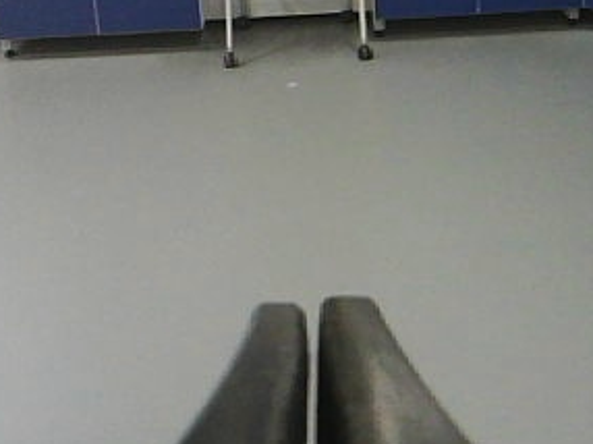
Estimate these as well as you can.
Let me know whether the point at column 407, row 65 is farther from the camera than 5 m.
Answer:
No
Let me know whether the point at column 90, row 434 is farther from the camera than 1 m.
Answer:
Yes
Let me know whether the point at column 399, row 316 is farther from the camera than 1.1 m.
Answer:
Yes
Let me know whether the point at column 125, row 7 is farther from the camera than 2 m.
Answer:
Yes
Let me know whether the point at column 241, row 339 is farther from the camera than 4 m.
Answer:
No
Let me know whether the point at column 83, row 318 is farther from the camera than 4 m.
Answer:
No
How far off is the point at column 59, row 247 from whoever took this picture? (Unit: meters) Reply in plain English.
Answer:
In camera coordinates, the point at column 59, row 247 has a depth of 2.48 m.
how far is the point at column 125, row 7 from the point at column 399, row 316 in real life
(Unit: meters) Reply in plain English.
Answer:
The vector from the point at column 399, row 316 to the point at column 125, row 7 has a length of 2.17 m.
